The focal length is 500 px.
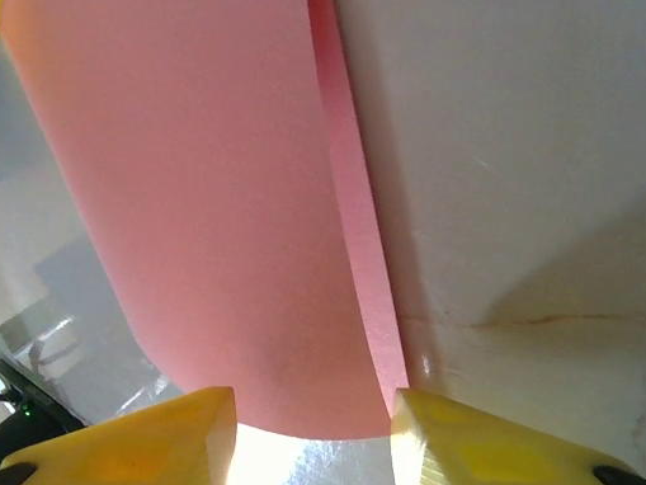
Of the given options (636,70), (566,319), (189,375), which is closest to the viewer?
(636,70)

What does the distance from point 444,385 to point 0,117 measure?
0.146 m

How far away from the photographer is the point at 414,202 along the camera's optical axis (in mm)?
72

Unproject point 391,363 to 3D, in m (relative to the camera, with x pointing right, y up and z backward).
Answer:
(0.013, -0.023, -0.098)

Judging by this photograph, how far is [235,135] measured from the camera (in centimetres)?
8.7

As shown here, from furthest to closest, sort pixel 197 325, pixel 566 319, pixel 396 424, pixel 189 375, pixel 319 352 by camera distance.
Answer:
pixel 189 375 → pixel 197 325 → pixel 319 352 → pixel 396 424 → pixel 566 319

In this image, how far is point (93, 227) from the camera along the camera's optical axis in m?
0.149

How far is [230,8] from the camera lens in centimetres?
7.2

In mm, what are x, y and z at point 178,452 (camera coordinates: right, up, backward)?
(-20, -29, -67)

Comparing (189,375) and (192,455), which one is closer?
(192,455)

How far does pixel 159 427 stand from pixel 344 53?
60 millimetres

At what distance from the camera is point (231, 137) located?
0.289 feet

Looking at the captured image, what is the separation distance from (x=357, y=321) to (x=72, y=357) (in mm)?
233

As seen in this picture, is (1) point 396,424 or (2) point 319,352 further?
(2) point 319,352

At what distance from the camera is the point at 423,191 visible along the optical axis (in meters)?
0.070

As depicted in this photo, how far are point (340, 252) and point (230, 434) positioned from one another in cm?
3.8

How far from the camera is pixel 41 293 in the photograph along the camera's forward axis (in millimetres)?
235

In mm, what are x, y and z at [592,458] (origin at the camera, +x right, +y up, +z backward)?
(36, -29, -67)

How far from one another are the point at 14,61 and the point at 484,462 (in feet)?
0.442

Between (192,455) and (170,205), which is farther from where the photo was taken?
(170,205)

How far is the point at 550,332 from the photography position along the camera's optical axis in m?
0.071

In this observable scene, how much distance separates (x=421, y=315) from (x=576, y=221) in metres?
0.032

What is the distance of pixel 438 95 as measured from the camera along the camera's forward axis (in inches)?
2.39
